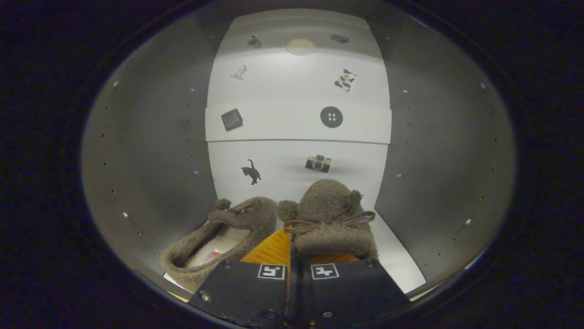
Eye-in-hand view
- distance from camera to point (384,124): 22.9 centimetres
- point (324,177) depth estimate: 27.1 centimetres
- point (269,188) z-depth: 28.1 centimetres
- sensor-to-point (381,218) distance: 26.1 centimetres
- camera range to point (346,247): 9.0 centimetres
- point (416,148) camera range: 16.8 centimetres
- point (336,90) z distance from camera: 21.5 centimetres
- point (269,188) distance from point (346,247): 21.1 centimetres
